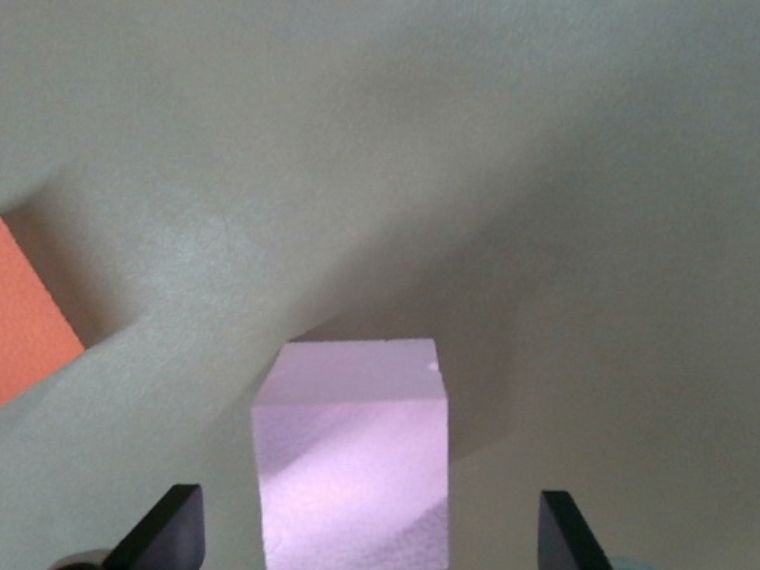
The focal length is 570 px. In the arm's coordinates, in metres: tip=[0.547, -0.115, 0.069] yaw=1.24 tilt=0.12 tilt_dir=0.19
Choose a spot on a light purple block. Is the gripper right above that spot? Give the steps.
Light purple block: pixel (349, 414)
Spot straight below the gripper: (371, 495)
Gap right in the image ≈ -0.005 m
Gap up in the image ≈ 0.028 m
Image right, in the arm's axes = (cos(yaw), sin(yaw)) = (cos(1.24), sin(1.24)) = (0.325, 0.946)
Image up, in the arm's axes = (-sin(yaw), cos(yaw)) = (-0.946, 0.325)
Move = gap right × image right + gap up × image up = -0.005 × (0.325, 0.946) + 0.028 × (-0.946, 0.325) = (-0.028, 0.004) m
New position = tip + move = (0.547, -0.115) + (-0.028, 0.004) = (0.519, -0.111) m
Length of the move = √((-0.028)² + 0.004²) = 0.028 m
Lined up (within 0.02 m)? 0.028 ≥ 0.02, so no
